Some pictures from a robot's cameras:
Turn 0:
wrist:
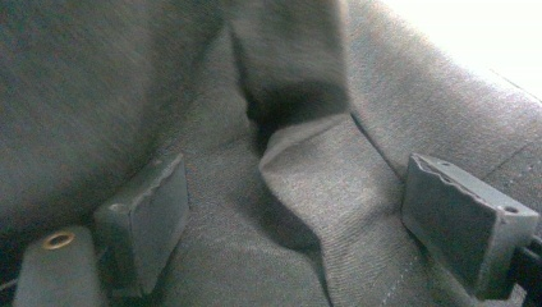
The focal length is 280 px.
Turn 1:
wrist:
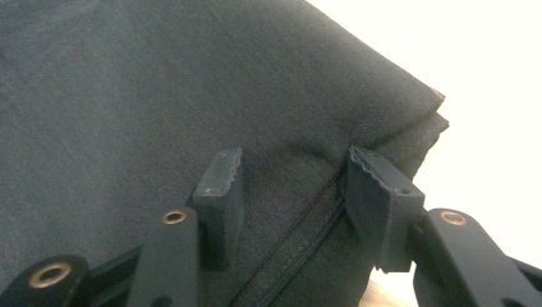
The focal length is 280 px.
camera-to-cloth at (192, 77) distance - 12.7 centimeters
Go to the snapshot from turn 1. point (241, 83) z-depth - 11.9 centimeters
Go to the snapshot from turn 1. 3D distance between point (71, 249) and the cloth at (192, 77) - 9.4 centimeters
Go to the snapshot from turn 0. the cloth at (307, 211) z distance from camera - 9.5 centimeters
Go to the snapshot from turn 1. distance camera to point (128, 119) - 12.7 centimeters
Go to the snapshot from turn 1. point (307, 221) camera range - 9.4 centimeters
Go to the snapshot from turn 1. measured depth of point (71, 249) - 12.2 centimeters
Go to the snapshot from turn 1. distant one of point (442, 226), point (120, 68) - Point (120, 68)
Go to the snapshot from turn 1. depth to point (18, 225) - 12.4 centimeters
